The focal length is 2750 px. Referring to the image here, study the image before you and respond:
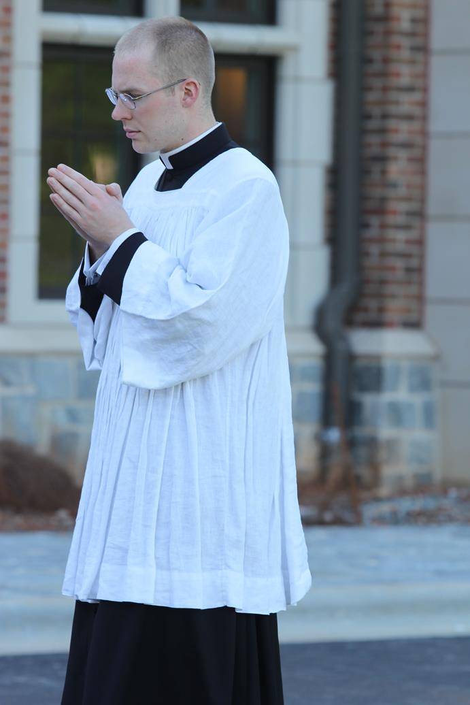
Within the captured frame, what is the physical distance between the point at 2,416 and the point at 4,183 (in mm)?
1471

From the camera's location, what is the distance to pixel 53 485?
16.5 metres

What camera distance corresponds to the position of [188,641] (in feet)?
20.7

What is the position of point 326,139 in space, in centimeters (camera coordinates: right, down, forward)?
(63, -146, 1887)

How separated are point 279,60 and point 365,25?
2.06 ft

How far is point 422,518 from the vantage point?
17.5 m

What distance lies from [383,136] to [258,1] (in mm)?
1270

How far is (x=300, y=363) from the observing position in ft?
61.2

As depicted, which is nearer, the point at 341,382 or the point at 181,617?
the point at 181,617

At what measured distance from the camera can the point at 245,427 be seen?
6.41m

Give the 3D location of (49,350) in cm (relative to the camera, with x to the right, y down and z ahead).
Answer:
(-117, -1, 1736)

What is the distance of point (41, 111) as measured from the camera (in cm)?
1817

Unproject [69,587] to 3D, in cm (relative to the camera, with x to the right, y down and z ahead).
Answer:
(-39, 56, 655)

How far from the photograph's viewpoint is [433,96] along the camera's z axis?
19.0 meters

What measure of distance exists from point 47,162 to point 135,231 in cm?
1214

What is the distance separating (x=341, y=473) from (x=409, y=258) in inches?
64.5

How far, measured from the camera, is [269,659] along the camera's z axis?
665cm

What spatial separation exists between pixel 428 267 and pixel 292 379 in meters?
1.31

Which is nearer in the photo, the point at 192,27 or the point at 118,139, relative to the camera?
the point at 192,27

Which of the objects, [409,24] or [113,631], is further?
[409,24]

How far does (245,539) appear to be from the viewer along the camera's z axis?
6414 millimetres
